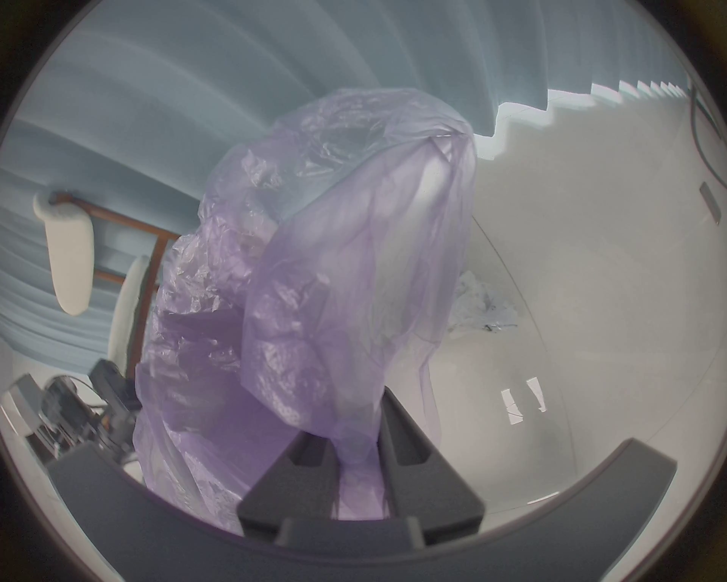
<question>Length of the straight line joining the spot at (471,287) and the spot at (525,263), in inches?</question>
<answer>approximately 4.8 in</answer>
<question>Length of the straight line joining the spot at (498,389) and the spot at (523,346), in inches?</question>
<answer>approximately 3.2 in</answer>
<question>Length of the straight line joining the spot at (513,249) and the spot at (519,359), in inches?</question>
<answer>approximately 7.5 in</answer>
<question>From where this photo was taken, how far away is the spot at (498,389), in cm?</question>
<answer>approximately 26.0 cm</answer>
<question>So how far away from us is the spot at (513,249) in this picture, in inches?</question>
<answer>approximately 11.6 in</answer>
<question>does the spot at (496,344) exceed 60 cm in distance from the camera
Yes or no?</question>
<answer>no</answer>
